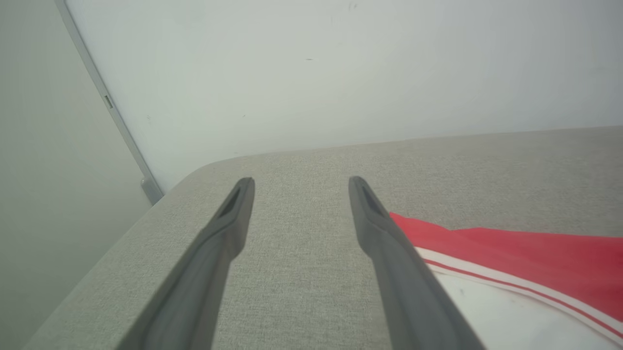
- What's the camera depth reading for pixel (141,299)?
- ~9.6 inches
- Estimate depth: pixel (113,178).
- ~27.7 inches
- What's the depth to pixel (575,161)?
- ~12.1 inches
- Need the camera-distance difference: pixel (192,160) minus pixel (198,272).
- ~28.0 inches
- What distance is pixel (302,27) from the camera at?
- ~21.2 inches
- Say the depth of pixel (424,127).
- ~24.2 inches
